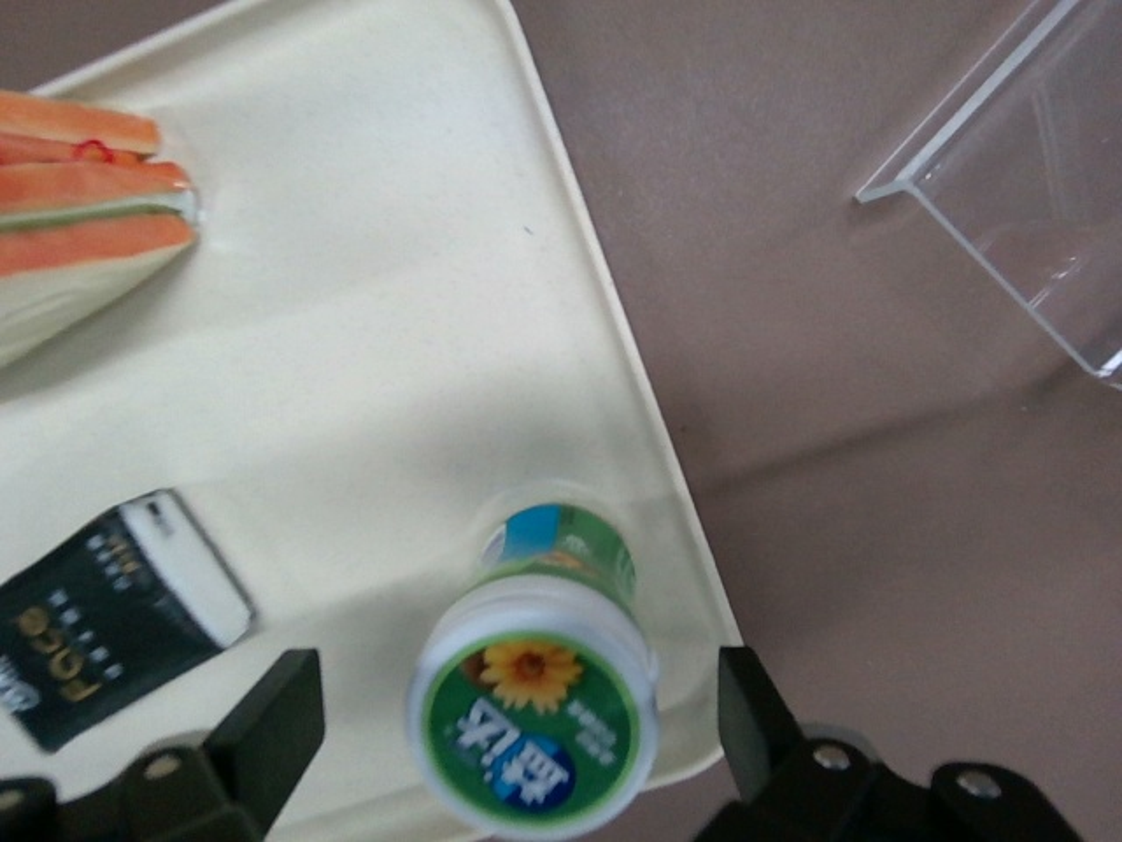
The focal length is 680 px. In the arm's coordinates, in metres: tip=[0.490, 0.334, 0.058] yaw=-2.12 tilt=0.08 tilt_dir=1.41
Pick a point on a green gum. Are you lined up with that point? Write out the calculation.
Green gum: pixel (535, 702)
Spot straight below the gripper: (526, 654)
Offset right in the picture: about 0.004 m
Offset up in the picture: about -0.002 m
Picture right, in the arm's axes = (cos(yaw), sin(yaw)) = (cos(-2.12), sin(-2.12)) = (-0.522, -0.853)
Picture up, in the arm's axes = (-sin(yaw), cos(yaw)) = (0.853, -0.522)
Move = offset right * picture right + offset up * picture up = 0.004 * (-0.522, -0.853) + (-0.002) * (0.853, -0.522) = (-0.004, -0.002) m
New position = tip + move = (0.490, 0.334) + (-0.004, -0.002) = (0.486, 0.332) m
Length of the move = sqrt((-0.004)^2 + (-0.002)^2) = 0.004 m
Lined up (within 0.02 m)? 0.004 < 0.02, so yes
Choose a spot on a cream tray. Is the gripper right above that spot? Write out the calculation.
Cream tray: pixel (351, 351)
Spot straight below the gripper: (526, 654)
Offset right in the picture: about -0.062 m
Offset up in the picture: about 0.067 m
Picture right, in the arm's axes = (cos(yaw), sin(yaw)) = (cos(-2.12), sin(-2.12)) = (-0.522, -0.853)
Picture up, in the arm's axes = (-sin(yaw), cos(yaw)) = (0.853, -0.522)
Move = offset right * picture right + offset up * picture up = -0.062 * (-0.522, -0.853) + 0.067 * (0.853, -0.522) = (0.090, 0.018) m
New position = tip + move = (0.490, 0.334) + (0.090, 0.018) = (0.580, 0.352) m
Length of the move = sqrt(0.090^2 + 0.018^2) = 0.092 m
Lined up (within 0.02 m)? 0.092 >= 0.02, so no
